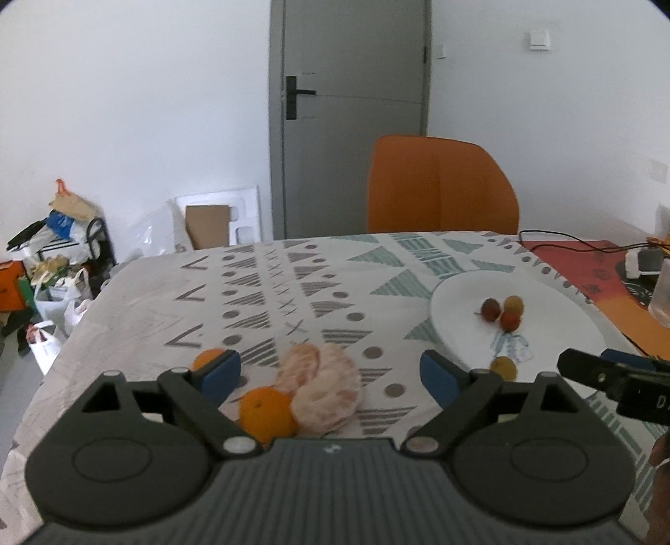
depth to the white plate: 290 mm
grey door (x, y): (352, 118)
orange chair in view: Yes
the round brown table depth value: Not in this picture
